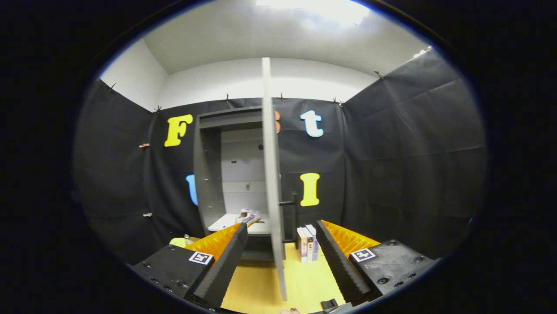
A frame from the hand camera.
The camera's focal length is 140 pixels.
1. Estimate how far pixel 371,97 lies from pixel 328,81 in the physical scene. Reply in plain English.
408 mm
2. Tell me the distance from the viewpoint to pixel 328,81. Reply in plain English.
Around 971 mm.
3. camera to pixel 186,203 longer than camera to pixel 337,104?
No.
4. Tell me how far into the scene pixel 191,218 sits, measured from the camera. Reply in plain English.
Pixel 191,218 sits about 765 mm away.
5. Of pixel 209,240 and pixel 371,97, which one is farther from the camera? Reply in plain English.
Pixel 371,97 is further away.
